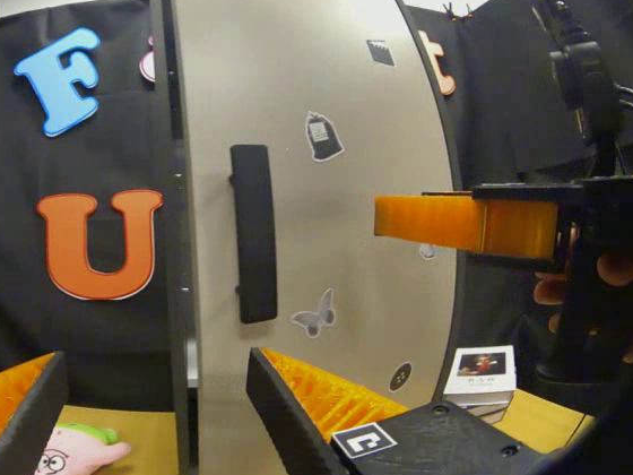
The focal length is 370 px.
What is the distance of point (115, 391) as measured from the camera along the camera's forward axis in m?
0.695

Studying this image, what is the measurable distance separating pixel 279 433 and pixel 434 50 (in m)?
1.426

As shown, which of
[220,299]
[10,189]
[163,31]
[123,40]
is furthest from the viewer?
[123,40]

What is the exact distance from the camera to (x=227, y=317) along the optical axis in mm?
272

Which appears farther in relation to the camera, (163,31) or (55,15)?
(55,15)

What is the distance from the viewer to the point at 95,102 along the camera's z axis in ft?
2.293

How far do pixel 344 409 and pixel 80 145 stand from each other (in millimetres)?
852

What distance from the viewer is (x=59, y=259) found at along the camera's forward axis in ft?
2.088

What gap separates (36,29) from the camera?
0.632m

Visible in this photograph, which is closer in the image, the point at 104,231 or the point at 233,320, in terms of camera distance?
the point at 233,320

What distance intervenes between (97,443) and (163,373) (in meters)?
0.286

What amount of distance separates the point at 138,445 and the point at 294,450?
2.357 feet

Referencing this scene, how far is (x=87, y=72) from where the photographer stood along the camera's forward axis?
69.4 cm

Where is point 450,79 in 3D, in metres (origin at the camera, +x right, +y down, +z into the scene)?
(0.560, -0.605, 1.179)

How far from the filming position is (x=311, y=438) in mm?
89

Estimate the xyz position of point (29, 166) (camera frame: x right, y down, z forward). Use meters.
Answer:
(-0.649, -0.181, 0.624)

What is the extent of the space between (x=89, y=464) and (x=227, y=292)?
1.539 feet

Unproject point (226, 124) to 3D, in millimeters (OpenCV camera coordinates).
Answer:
(-69, -103, 273)

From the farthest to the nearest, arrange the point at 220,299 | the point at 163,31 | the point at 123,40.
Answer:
the point at 123,40 > the point at 163,31 > the point at 220,299

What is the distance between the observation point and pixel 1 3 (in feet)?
2.727

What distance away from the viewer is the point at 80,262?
653 mm

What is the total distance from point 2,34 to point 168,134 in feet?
3.079

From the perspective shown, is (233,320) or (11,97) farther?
(11,97)
